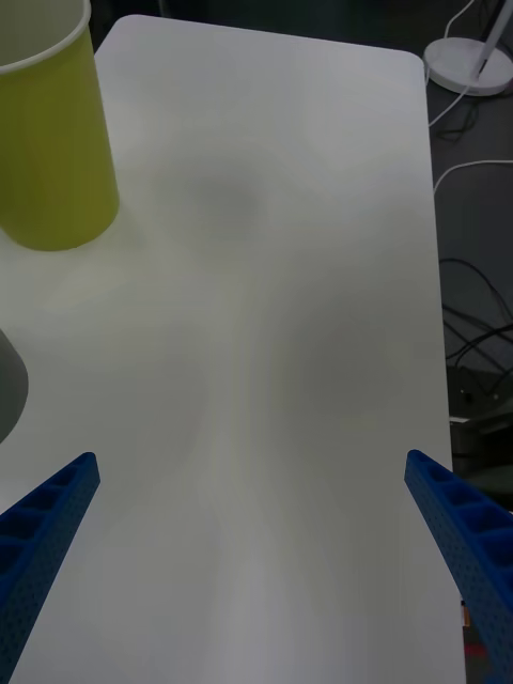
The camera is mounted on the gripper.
(1) The green bin at <52, 138> and the spot at pixel <238, 100>: which one is nearer to the camera? Answer in a sentence.
Solution: I'd say the green bin at <52, 138>.
(2) The spot at pixel <141, 424> and the spot at pixel <386, 157>: which one is nearer to the camera? Answer in a sentence.
Solution: I'd say the spot at pixel <141, 424>.
(3) The spot at pixel <190, 366> and the spot at pixel <331, 511>: which one is nearer to the camera? Answer in a sentence.
Solution: I'd say the spot at pixel <331, 511>.
(4) The spot at pixel <315, 464> and the spot at pixel <302, 279>: which one is nearer to the camera? Answer in a sentence.
Solution: I'd say the spot at pixel <315, 464>.
